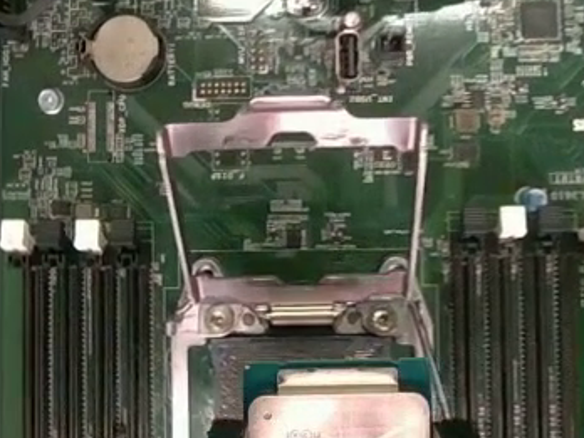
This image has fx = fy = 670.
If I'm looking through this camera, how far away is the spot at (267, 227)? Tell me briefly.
Around 8 inches.
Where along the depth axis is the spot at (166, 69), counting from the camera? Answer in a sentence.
I'd estimate 8 inches.
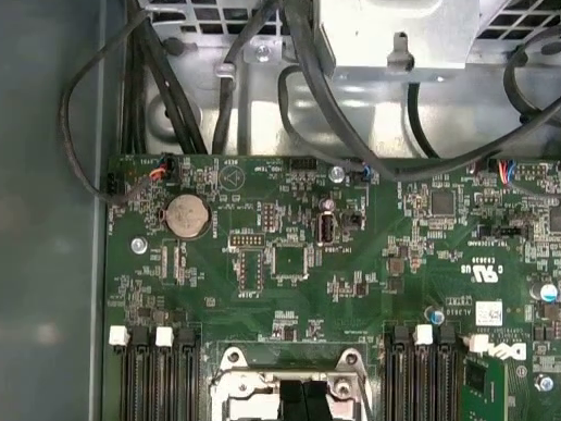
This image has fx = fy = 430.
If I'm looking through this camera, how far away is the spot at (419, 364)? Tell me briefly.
Around 8 inches.
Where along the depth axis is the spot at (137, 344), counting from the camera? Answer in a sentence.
I'd estimate 7 inches.
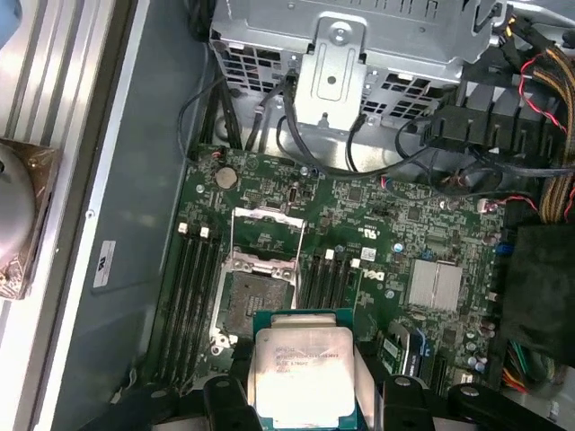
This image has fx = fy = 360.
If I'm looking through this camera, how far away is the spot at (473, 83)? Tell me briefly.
Around 10 inches.
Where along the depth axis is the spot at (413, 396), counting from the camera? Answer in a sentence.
I'd estimate 4 inches.
